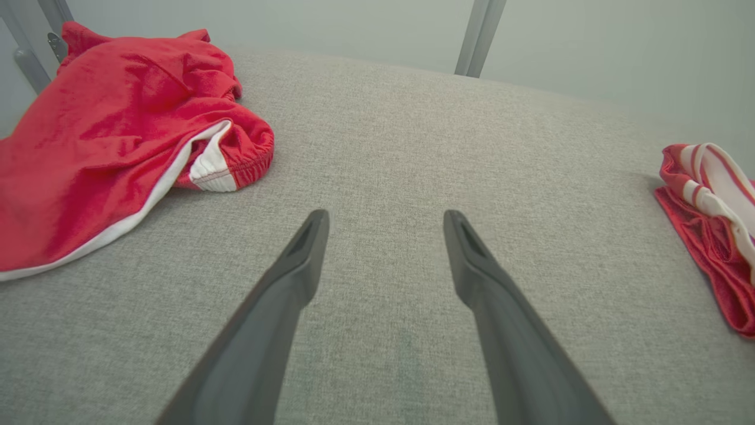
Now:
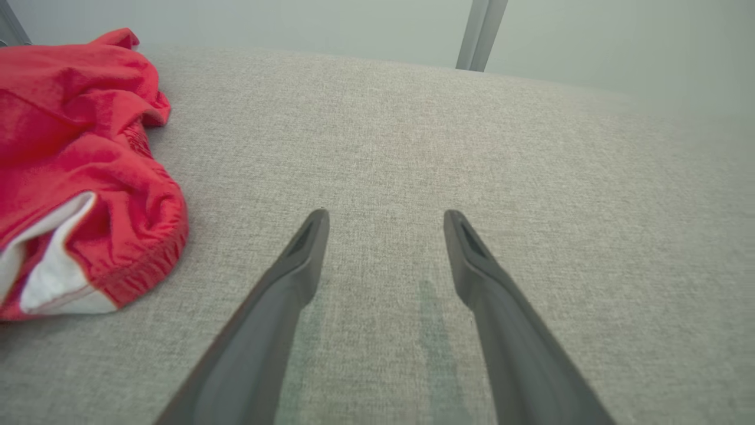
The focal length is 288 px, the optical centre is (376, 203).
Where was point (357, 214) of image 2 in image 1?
[375, 154]
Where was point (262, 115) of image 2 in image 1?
[307, 95]
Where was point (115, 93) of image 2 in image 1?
[215, 72]
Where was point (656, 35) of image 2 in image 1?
[630, 51]
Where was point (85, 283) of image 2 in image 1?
[226, 168]
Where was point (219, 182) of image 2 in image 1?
[285, 133]
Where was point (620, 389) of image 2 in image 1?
[529, 248]
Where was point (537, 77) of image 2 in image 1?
[525, 85]
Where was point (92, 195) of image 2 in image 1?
[229, 122]
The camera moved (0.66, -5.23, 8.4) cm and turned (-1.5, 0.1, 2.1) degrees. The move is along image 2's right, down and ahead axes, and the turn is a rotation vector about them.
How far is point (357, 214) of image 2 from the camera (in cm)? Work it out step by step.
Same point in image 1: (375, 154)
Lens distortion: small
With the camera's turn undone = (375, 154) rotated by (1.5, -0.1, -2.1) degrees = (373, 146)
Parallax in y = 146 - 214 = -68 px
Pixels from centre = 146 - 203 = -57 px
Depth = (focal length * move down - pixels from centre * move ahead) / parallax = (288 * (-5.23) - (-57) * 8.4) / (-68) = (-1506.24 - (-478.8)) / (-68) = -1027.44 / (-68) = 15.1 cm
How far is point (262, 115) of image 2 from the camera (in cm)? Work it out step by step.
Same point in image 1: (307, 95)
Lens distortion: small
With the camera's turn undone = (307, 95) rotated by (1.5, -0.1, -2.1) degrees = (302, 89)
Parallax in x = 302 - 262 = 40 px
Pixels from centre = 302 - 376 = -74 px
Depth = (focal length * move right - pixels from centre * move ahead) / parallax = (288 * 0.66 - (-74) * 8.4) / 40 = (190.08 - (-621.6)) / 40 = 811.68 / 40 = 20.3 cm
